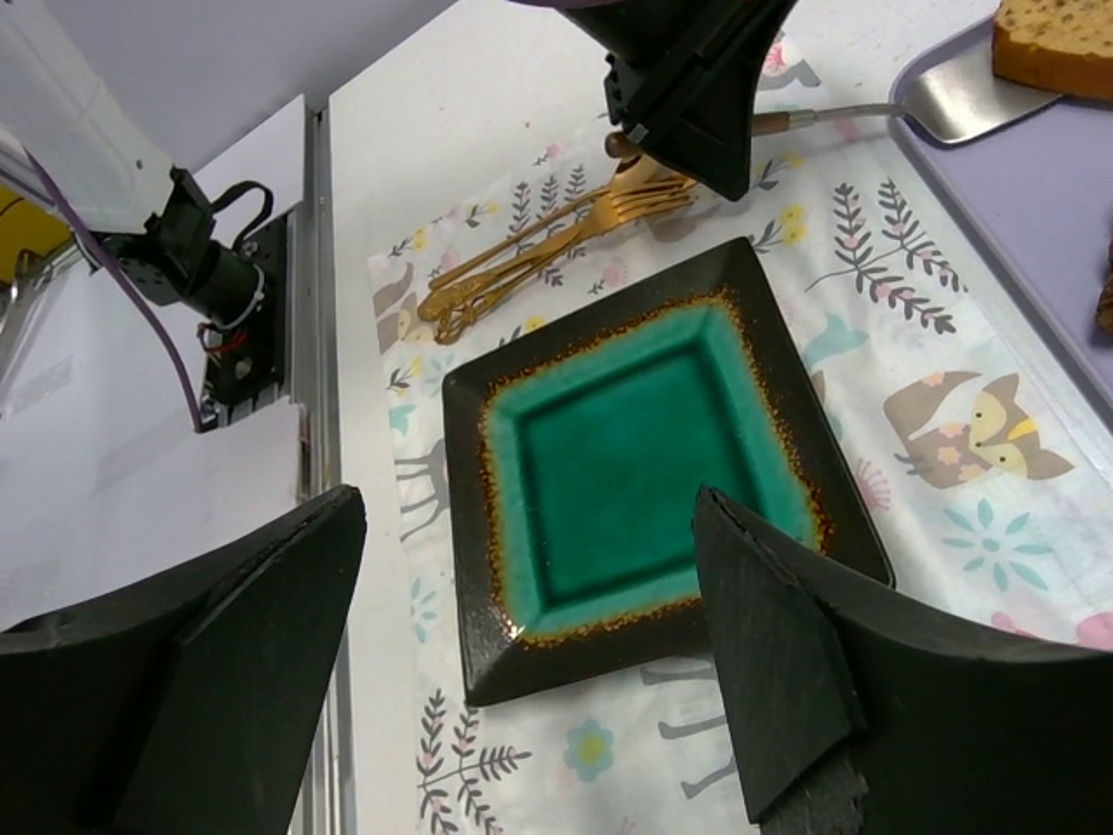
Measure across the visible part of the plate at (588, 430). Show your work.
Real size ≈ 20.7 cm
Opposite edges: (452, 537), (820, 409)
Size in pixels = √((820 - 452)² + (537 - 409)²) = 390 px
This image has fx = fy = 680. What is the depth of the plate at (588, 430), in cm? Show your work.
Depth = focal length · real size / size in pixels = 680 · 20.7 / 390 = 36.1 cm
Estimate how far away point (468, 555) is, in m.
0.379
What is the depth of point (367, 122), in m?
0.681
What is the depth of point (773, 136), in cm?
41.7
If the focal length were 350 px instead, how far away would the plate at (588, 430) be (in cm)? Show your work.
Depth = focal length · real size / size in pixels = 350 · 20.7 / 390 = 18.6 cm
